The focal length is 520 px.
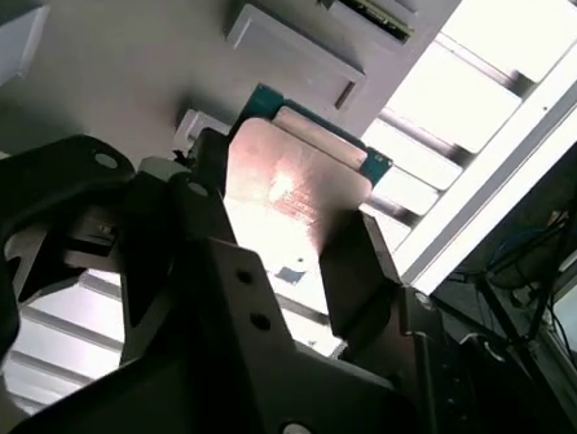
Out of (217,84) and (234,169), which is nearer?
(234,169)

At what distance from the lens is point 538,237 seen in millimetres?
1233

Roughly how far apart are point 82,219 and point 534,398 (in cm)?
9.6

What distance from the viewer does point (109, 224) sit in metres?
0.10

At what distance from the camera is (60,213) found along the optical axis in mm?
91

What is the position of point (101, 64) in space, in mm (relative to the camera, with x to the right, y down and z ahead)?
(-79, -64, 212)

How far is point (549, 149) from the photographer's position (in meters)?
0.25

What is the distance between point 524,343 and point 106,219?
1.06 metres

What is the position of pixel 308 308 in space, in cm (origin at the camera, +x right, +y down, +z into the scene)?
(1.1, 5.4, 30.2)

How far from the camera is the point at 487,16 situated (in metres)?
0.22

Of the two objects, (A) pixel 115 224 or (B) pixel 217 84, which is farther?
(B) pixel 217 84

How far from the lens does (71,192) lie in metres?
0.09

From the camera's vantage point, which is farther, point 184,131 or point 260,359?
point 184,131

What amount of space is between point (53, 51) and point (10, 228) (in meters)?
0.16

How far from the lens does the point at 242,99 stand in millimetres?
223

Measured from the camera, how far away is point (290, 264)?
159 millimetres

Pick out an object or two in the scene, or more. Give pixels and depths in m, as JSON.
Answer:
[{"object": "cpu", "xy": [289, 172], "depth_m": 0.143}]

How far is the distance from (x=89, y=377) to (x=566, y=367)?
1.06m
